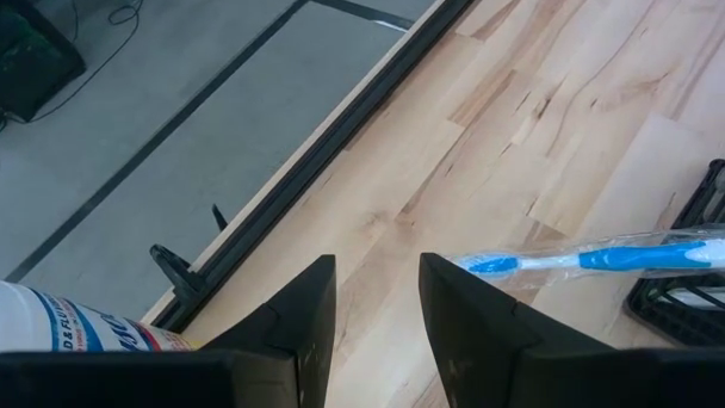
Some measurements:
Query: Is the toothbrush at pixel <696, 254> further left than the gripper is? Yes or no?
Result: no
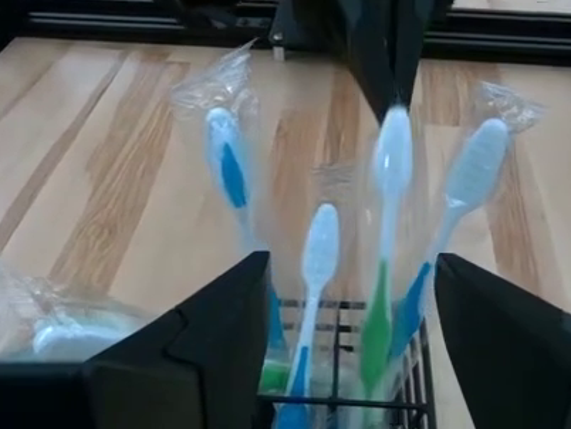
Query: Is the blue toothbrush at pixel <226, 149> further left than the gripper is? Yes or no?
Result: yes
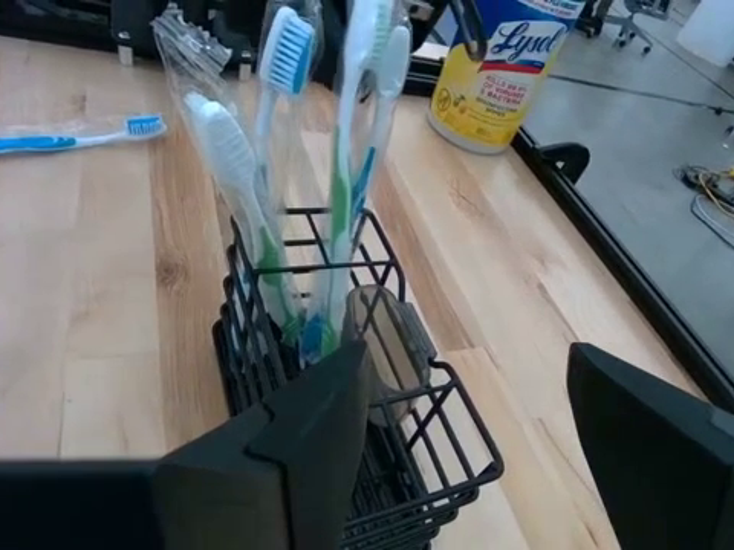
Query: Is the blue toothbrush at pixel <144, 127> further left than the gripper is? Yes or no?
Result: yes
